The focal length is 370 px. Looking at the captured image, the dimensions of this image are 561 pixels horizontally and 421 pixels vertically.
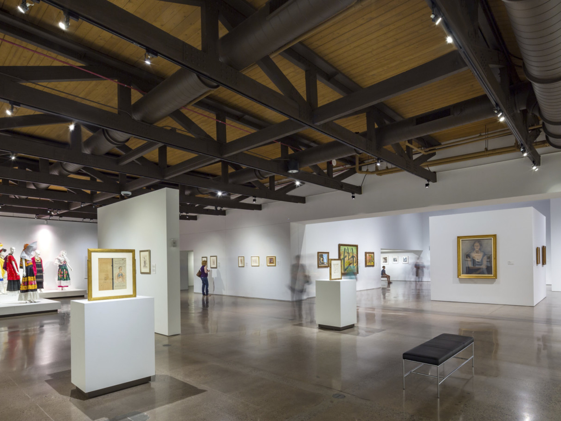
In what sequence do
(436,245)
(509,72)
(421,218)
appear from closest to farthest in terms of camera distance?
(509,72)
(436,245)
(421,218)

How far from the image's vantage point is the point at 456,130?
868cm

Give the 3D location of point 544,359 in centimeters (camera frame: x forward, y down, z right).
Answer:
(604, 238, 423)

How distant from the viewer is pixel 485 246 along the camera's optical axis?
13.1m

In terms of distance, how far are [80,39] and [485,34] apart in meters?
4.90

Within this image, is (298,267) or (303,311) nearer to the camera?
(303,311)

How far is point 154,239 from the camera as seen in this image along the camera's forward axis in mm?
8660

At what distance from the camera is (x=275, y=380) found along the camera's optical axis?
5.10 meters

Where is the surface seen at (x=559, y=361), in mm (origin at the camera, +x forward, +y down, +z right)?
(5877, 2362, 4359)

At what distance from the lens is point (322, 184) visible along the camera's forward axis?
1016 centimetres

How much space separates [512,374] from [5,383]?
703cm

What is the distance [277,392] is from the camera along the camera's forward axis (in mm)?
4632

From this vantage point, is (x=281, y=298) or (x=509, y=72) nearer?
(x=509, y=72)

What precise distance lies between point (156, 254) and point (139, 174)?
1.89 m

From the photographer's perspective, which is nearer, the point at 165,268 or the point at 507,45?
the point at 507,45

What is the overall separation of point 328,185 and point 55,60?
7.14 m

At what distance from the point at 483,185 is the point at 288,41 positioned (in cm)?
785

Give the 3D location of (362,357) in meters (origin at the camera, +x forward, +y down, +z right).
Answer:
(6.15, 2.41, 1.34)

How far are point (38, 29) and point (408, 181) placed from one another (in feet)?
30.1

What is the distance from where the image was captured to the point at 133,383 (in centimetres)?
494

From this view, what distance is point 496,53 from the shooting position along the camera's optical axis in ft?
15.1

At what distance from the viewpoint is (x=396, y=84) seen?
4.63 meters

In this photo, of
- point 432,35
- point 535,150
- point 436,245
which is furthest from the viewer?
point 436,245
